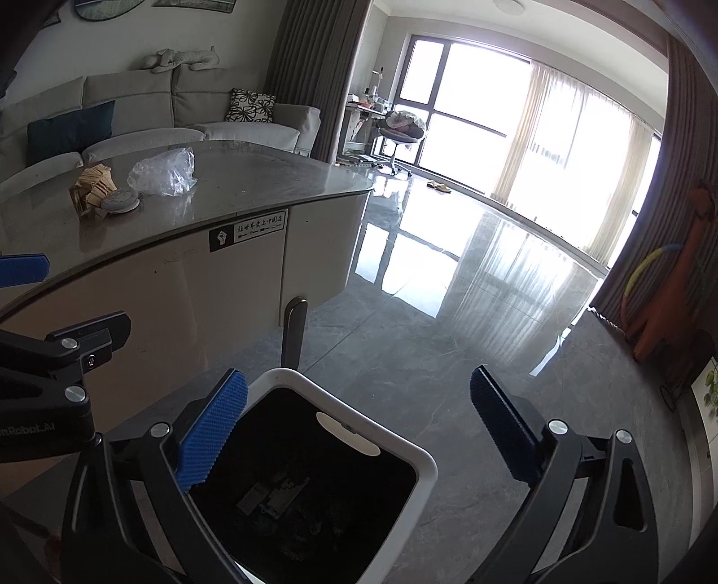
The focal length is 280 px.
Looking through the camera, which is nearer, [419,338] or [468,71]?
[419,338]

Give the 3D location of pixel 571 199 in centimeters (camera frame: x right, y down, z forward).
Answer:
(266.2, -122.8, 253.6)

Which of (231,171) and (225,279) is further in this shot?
(231,171)

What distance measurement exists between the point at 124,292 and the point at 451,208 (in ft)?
8.427

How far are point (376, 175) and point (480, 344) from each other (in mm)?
2467

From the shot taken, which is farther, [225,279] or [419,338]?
[419,338]

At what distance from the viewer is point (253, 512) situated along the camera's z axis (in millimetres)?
306

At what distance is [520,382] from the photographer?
74.0 centimetres

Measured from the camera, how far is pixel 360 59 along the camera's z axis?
2.693m

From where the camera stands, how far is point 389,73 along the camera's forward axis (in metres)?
2.990

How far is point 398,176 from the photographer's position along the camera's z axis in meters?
3.079

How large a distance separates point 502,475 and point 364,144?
3.966m

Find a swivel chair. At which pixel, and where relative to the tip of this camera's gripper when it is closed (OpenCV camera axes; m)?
(400, 135), offset (0.493, -1.975, 2.759)

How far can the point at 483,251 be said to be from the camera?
1647 mm

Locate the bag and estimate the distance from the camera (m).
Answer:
(164, 173), 0.249 m

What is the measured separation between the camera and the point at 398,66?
9.606 feet

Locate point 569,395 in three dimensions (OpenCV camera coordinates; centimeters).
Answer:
(74.6, 34.5, 72.2)

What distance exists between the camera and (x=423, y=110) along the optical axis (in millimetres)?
3193

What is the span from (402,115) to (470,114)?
3.166 ft
